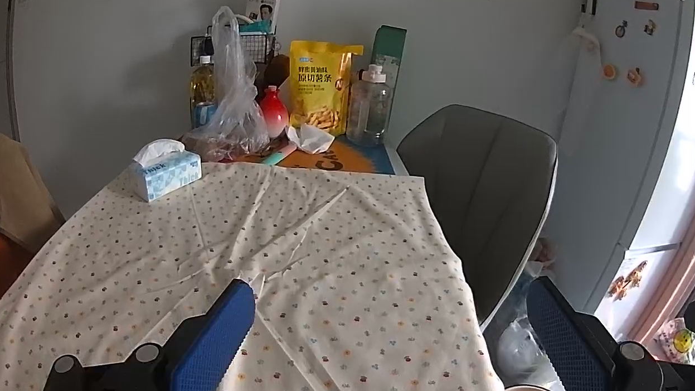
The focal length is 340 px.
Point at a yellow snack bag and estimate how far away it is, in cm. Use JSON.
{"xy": [319, 66], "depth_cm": 90.6}
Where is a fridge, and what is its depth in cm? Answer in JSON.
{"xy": [654, 71], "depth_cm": 79.7}
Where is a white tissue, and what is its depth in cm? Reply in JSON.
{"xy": [164, 146], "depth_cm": 57.9}
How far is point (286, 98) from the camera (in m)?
0.947
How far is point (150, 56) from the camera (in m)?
0.980
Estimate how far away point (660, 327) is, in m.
1.186
